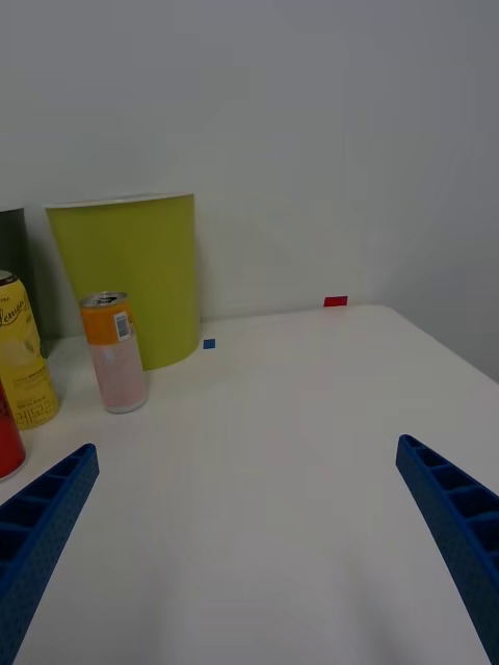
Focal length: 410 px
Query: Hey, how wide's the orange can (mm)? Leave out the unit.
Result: 50
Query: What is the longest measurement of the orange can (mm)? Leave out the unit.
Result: 139
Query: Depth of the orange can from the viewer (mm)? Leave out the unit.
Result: 441
